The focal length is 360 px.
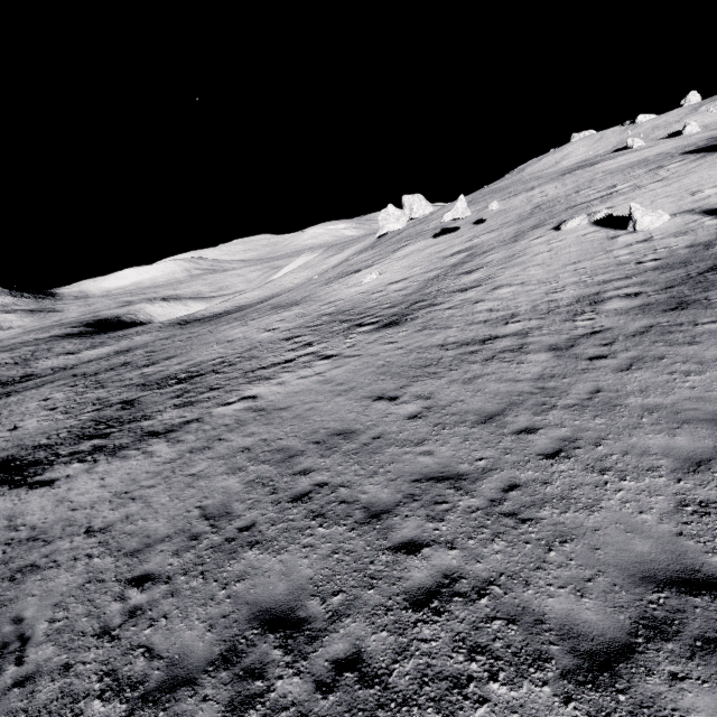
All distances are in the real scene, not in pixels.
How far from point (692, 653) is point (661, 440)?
4.05m

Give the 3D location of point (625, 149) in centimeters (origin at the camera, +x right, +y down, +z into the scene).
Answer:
(5492, -4295, 7369)

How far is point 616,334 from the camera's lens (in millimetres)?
11508

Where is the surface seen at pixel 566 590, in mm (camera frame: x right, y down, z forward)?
(2885, 3227, 4977)

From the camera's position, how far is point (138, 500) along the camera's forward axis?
35.7 ft

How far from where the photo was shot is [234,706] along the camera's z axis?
4840 millimetres

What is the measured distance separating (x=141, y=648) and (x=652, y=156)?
160ft

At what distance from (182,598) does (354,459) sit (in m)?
4.68

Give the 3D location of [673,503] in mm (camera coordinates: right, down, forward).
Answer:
(5017, 2308, 5703)

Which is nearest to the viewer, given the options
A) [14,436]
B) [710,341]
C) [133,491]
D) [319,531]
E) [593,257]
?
[319,531]

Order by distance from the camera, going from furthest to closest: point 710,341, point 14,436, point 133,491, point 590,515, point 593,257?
1. point 14,436
2. point 593,257
3. point 133,491
4. point 710,341
5. point 590,515

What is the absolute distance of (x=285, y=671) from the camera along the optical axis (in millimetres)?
5078

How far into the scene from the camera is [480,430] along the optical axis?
916 centimetres

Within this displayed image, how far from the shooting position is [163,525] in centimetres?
928

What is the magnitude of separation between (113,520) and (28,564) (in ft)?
6.42

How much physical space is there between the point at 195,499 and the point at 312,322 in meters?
20.0

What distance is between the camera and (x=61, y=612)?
24.2 ft

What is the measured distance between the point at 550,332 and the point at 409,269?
21.4 meters

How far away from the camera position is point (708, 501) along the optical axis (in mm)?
5555

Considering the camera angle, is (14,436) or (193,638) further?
(14,436)

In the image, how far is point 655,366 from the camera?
30.4ft

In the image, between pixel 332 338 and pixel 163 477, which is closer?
pixel 163 477

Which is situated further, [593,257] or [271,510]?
[593,257]
